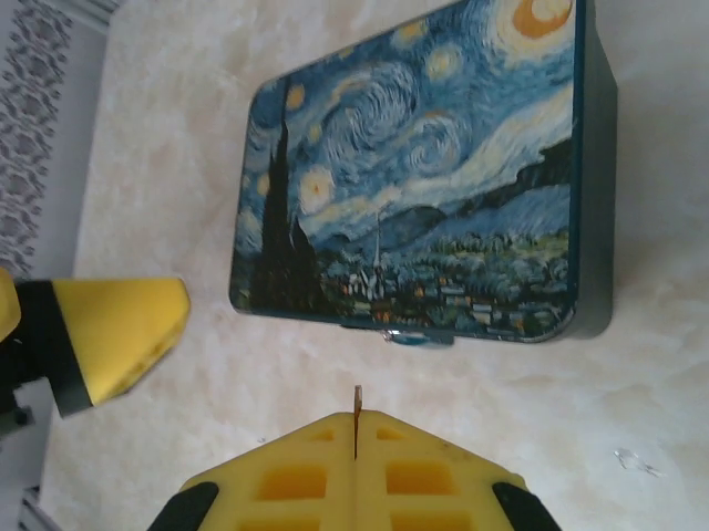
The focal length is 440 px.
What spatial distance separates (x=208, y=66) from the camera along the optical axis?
44.0 cm

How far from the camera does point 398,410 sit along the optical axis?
245 mm

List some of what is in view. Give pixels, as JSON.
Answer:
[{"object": "key", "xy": [358, 399]}]

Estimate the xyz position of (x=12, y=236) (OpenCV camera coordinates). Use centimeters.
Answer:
(-47.8, -4.8, 60.3)

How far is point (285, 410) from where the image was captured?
30.1 cm

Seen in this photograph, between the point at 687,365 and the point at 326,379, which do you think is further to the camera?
the point at 326,379

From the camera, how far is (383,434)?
81 mm

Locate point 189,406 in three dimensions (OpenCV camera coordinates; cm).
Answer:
(-14.3, 11.8, 37.6)

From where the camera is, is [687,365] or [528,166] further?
[687,365]

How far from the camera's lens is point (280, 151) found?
0.736 ft

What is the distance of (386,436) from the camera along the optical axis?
81 millimetres

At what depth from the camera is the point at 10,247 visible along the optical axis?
0.601 m

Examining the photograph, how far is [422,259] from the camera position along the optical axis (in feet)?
0.532

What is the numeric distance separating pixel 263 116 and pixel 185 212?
0.224 m

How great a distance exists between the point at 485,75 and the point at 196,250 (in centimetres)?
32.0

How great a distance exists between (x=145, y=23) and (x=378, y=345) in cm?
56.2

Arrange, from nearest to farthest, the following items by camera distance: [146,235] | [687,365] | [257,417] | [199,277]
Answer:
[687,365] < [257,417] < [199,277] < [146,235]

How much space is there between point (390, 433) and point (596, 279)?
10.9 cm
